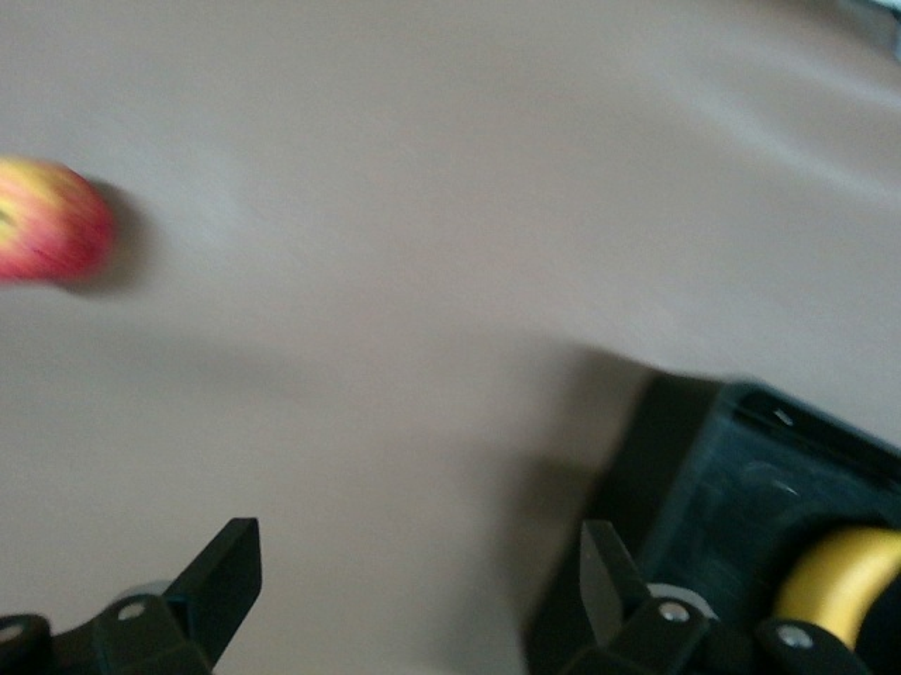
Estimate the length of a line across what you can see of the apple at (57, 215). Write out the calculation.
True span ~ 6.3 cm
Opposite edges: (57, 163), (57, 279)
Apparent span = 279 - 163 = 116 px
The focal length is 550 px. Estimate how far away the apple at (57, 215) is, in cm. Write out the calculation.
Distance = focal length * true span / apparent span = 550 * 6.3 / 116 = 29.9 cm
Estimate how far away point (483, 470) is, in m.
0.368
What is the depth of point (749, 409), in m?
0.362
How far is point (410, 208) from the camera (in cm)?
34.6
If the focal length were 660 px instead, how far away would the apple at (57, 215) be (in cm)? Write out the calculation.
Distance = focal length * true span / apparent span = 660 * 6.3 / 116 = 35.8 cm
